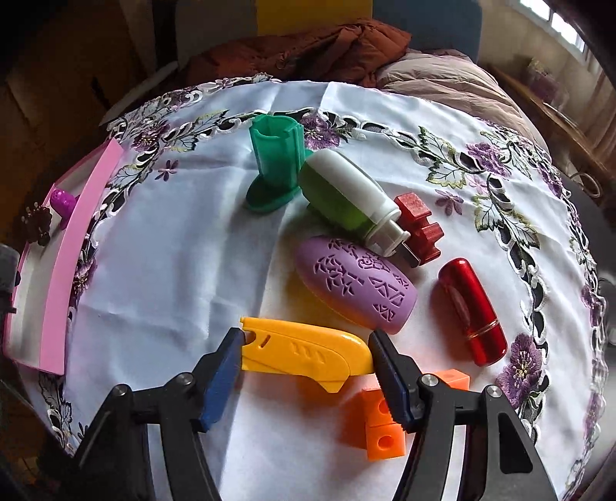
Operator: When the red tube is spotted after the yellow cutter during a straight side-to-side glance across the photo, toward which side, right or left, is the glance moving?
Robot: right
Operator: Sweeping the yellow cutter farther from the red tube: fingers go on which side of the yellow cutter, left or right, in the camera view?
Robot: right
